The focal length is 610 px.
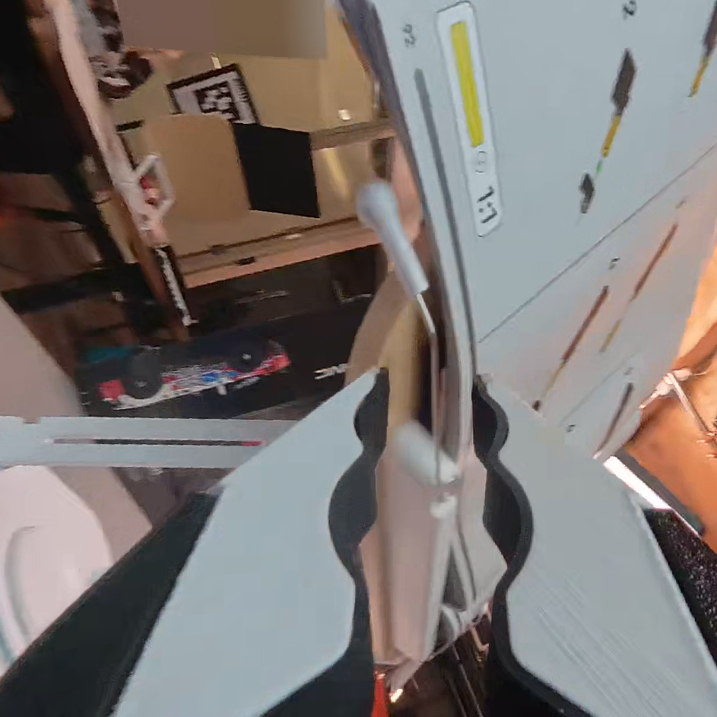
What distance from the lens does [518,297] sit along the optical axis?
171 mm

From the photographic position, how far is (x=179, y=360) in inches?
19.19

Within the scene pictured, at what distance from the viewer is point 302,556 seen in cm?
8.4

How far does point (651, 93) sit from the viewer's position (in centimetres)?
18.3

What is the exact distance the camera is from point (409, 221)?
0.512ft

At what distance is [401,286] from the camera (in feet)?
0.510

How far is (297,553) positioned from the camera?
84 millimetres

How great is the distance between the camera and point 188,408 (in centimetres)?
49.0
